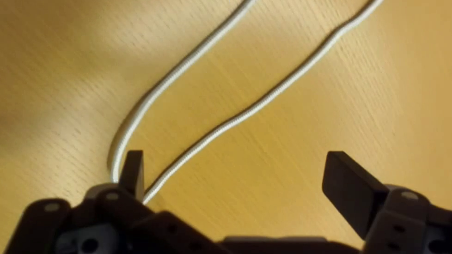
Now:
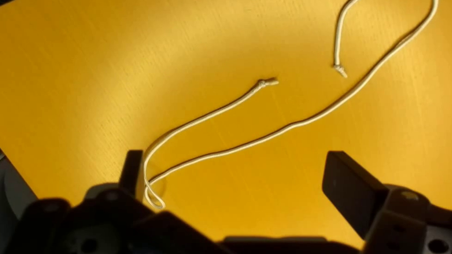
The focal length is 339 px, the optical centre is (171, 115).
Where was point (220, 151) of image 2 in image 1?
[237, 112]
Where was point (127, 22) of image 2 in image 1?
out of view
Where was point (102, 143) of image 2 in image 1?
[14, 165]
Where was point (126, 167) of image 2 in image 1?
on the gripper
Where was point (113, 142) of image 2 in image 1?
[37, 154]
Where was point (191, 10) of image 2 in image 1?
out of view
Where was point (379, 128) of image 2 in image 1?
out of view
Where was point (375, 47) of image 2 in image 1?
out of view
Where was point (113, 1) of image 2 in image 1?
out of view
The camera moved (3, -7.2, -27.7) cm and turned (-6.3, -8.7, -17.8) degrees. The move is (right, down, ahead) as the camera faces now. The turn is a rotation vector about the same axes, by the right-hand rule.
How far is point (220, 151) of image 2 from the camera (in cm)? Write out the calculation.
Match in image 1: (237, 112)
Lens distortion: small
Without the rotation = (237, 112) rotated by (6.3, 8.7, 17.8) degrees = (296, 104)
Parallax in x = 296 - 220 = 76 px
Pixels from centre = 296 - 171 = 125 px
Depth = (focal length * move right - pixels from centre * move ahead) / parallax = (339 * 3 - 125 * (-27.7)) / 76 = (1017 - (-3462.5)) / 76 = 4479.5 / 76 = 58.9 cm
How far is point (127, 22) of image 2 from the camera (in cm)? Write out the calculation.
Match in image 1: out of view, so can't triangulate
Depth by eye ~ 47.8 cm
